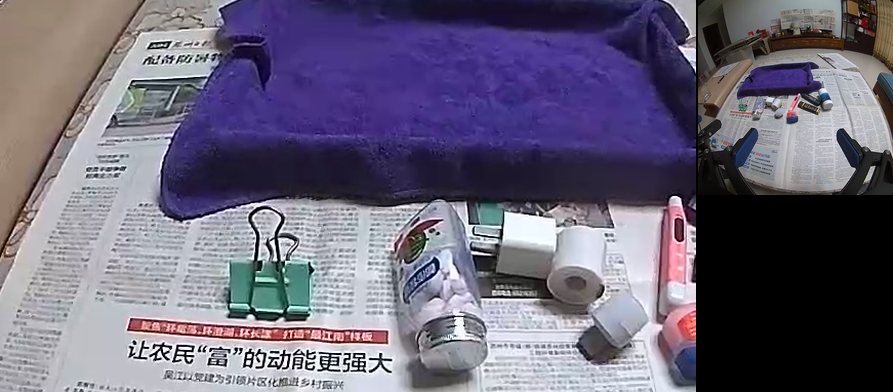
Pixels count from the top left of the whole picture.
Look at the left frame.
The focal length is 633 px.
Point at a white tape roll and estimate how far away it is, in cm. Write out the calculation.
Pixel: (578, 264)
Edges: (575, 306), (576, 224)
Apparent size = √((576 - 575)² + (306 - 224)²) = 82 px
Real size ≈ 4.3 cm
Depth = focal length × real size / apparent size = 633 × 4.3 / 82 = 33.2 cm
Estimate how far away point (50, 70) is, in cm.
41.7
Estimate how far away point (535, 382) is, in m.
0.29
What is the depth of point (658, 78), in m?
0.45
